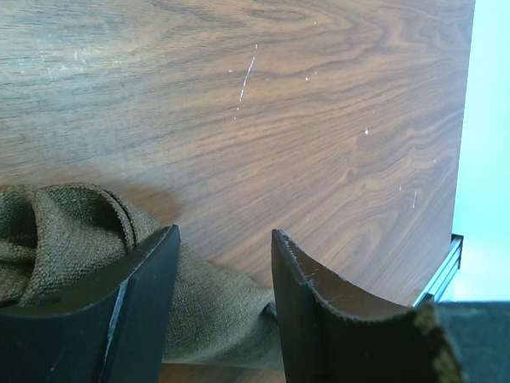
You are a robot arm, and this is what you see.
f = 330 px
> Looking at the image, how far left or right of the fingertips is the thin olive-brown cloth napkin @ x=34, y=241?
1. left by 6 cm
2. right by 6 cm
1
